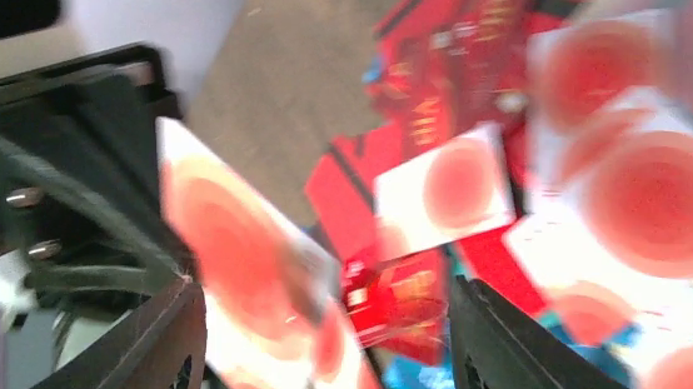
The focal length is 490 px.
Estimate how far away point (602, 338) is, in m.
0.188
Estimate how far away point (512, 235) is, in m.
0.226
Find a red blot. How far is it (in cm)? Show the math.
Pixel: (653, 195)
Endpoints: (652, 131), (652, 274)
Size in pixels = 274 - 131 = 143 px
Physical size ≈ 5.4 cm
Distance from the camera = focal length × physical size / size in pixels = 490 × 5.4 / 143 = 18.5 cm
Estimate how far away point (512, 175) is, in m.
0.235
